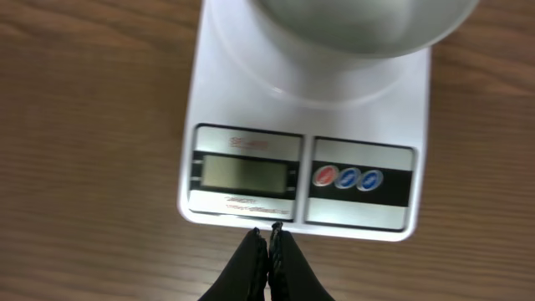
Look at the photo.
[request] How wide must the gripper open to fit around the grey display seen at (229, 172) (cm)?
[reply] The width across the grey display seen at (229, 172) works out to 1.8 centimeters.
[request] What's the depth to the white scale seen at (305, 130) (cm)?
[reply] The estimated depth of the white scale seen at (305, 130) from the camera is 16.9 centimeters.
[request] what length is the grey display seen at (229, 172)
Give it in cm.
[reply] The span of the grey display seen at (229, 172) along its longest direction is 5.2 centimeters.
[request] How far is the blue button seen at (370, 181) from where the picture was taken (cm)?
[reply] Seen from the camera, the blue button seen at (370, 181) lies at a depth of 17.2 centimeters.
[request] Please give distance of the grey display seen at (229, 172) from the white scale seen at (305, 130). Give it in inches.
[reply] The distance separating the grey display seen at (229, 172) and the white scale seen at (305, 130) is roughly 2.1 inches.
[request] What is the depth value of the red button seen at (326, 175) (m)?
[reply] The distance from the camera to the red button seen at (326, 175) is 0.171 meters.
